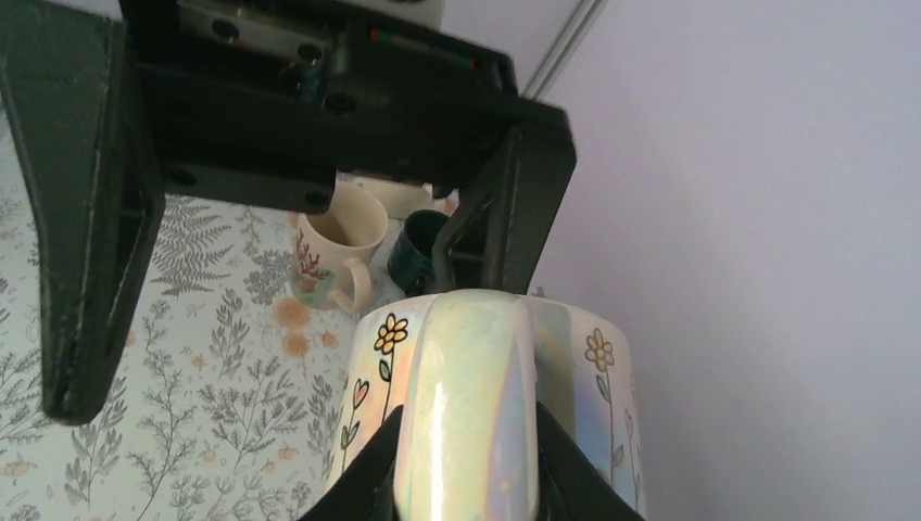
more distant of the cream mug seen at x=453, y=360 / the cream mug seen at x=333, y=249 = the cream mug seen at x=333, y=249
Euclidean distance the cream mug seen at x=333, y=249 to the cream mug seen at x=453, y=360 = 17 in
